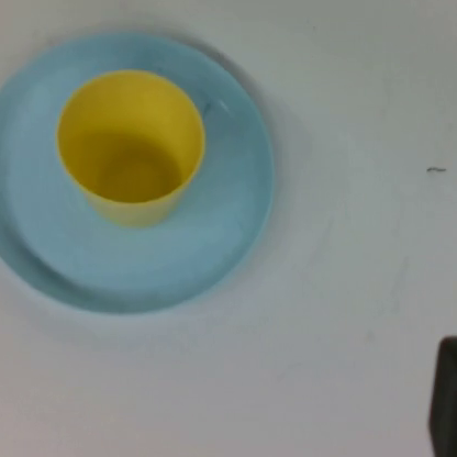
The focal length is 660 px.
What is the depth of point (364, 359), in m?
0.430
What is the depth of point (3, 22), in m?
0.461
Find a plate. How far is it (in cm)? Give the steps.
Position in the image: (86, 262)
Edges: (122, 33), (122, 312)
Span in pixels = 312 - 33 = 279 px
Physical span ≈ 19.3 cm
Depth = focal length × physical span / span in pixels = 660 × 19.3 / 279 = 45.7 cm
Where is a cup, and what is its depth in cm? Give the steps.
Position in the image: (130, 137)
Edges: (67, 103), (189, 183)
Span in pixels = √((189 - 67)² + (183 - 103)²) = 146 px
Physical span ≈ 9.3 cm
Depth = focal length × physical span / span in pixels = 660 × 9.3 / 146 = 42.0 cm
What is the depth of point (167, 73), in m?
0.464
